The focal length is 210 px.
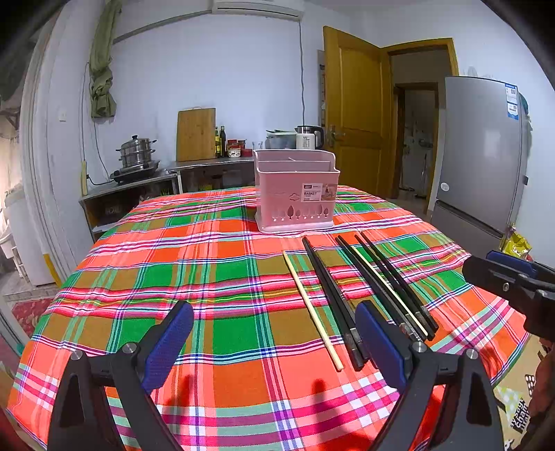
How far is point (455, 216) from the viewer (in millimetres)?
841

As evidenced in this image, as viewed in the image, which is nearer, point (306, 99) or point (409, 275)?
point (409, 275)

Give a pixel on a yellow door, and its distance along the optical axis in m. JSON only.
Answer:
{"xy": [357, 115], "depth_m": 1.513}

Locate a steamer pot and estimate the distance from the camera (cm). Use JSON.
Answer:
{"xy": [137, 152], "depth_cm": 113.5}

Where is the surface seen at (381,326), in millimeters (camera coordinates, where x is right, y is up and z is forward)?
(48, -38, 82)

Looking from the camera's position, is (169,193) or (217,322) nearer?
(217,322)

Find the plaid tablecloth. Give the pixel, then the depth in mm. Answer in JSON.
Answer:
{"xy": [207, 277], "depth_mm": 265}

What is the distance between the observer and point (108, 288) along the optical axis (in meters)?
0.229

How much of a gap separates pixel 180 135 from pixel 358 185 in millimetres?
1624

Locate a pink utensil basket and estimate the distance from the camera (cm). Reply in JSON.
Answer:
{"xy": [295, 193], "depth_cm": 35.7}

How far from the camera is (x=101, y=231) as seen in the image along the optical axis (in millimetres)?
1132

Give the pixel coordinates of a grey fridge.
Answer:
[482,156]

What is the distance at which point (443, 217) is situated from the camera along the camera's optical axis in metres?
0.930

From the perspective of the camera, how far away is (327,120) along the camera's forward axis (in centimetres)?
147.6

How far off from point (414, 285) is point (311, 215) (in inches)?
8.63

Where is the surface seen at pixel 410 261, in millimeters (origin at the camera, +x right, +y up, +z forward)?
(213, -30, 287)

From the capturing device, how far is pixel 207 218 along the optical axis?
16.92 inches

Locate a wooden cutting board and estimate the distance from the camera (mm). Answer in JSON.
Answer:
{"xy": [195, 133], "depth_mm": 1460}

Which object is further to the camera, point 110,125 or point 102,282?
point 110,125

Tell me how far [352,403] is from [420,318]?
0.125 meters

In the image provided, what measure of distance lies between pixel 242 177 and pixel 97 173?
1241 millimetres

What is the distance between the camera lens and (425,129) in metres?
2.682

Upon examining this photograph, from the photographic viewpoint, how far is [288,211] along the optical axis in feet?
1.228
